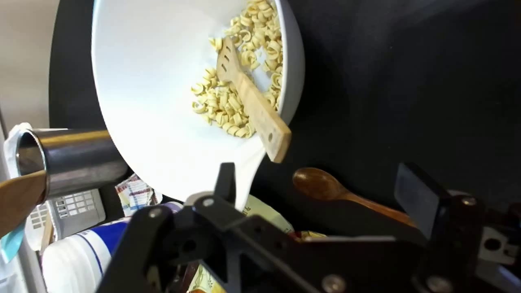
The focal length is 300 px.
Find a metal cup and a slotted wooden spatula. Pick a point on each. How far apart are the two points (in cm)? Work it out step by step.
Metal cup: at (76, 154), depth ~ 57.0 cm
Slotted wooden spatula: at (270, 126), depth ~ 22.6 cm
Difference across the image ~ 36.2 cm
Depth difference = 57.0 - 22.6 = 34.4 cm
Straight-line distance = sqrt(difference across the image**2 + depth difference**2) = sqrt(36.2**2 + 34.4**2) = 49.9 cm
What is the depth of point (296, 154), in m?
0.403
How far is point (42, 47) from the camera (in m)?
0.961
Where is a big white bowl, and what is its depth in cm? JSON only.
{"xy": [154, 54], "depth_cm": 41.6}
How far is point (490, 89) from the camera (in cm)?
28.6
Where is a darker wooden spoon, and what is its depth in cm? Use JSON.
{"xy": [315, 182], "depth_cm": 37.7}
